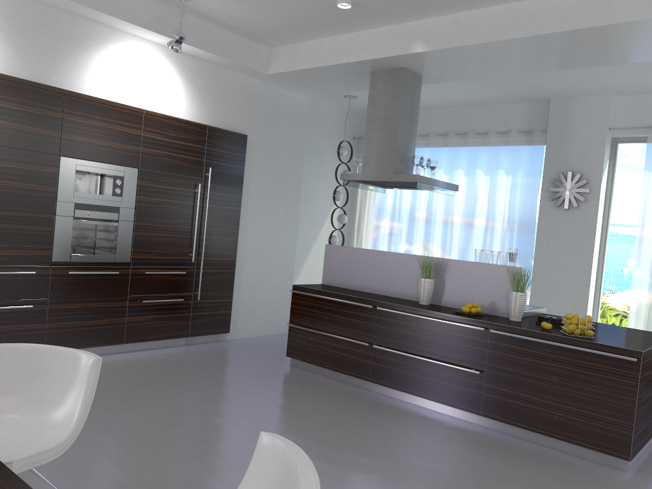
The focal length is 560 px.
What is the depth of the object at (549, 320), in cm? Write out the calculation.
Opposite edges: (536, 318), (561, 320)
True size: about 22.1 cm
Apparent size = sqrt((561 - 536)^2 + (320 - 318)^2) = 25 px
Depth = focal length * true size / apparent size = 560 * 22.1 / 25 = 495.0 cm
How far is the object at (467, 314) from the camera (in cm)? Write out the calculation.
Opposite edges: (454, 312), (481, 316)
True size: about 24.1 cm
Apparent size = sqrt((481 - 454)^2 + (316 - 312)^2) = 27 px
Depth = focal length * true size / apparent size = 560 * 24.1 / 27 = 499.9 cm
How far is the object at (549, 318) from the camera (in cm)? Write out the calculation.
Opposite edges: (537, 318), (562, 318)
True size: about 22.1 cm
Apparent size = 562 - 537 = 25 px
Depth = focal length * true size / apparent size = 560 * 22.1 / 25 = 495.0 cm
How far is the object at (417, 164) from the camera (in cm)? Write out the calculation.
Opposite edges: (415, 155), (417, 174)
True size: about 20.3 cm
Apparent size = sqrt((417 - 415)^2 + (174 - 155)^2) = 19 px
Depth = focal length * true size / apparent size = 560 * 20.3 / 19 = 598.3 cm
